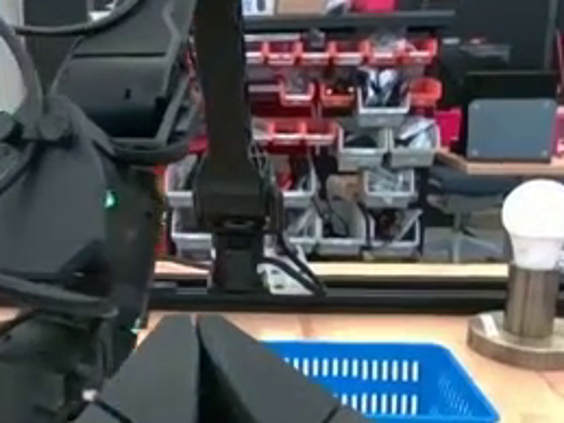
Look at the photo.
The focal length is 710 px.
Report the depth difference of the surface at (319, 184) with respect to the surface at (493, 319). Answer in centimetres. A rough figure will do.
~166 centimeters
Give me the direct distance from the surface at (266, 225) to the surface at (288, 367). Answer in centimetres. A rough figure will do.
~68 centimeters
Guess how far the surface at (312, 299) is from the lens. Answer in centimetres. A rough figure will do.
~74 centimeters
What's the distance from my viewpoint to the surface at (288, 367), in centimetres? A rough figure will do.
~9 centimeters
Quick one: depth of the surface at (114, 393), in centimetres? A rough figure will do.
~7 centimeters
I'd like the distance from the camera to the surface at (266, 225). Answer in centimetres. A rough figure will do.
~76 centimeters
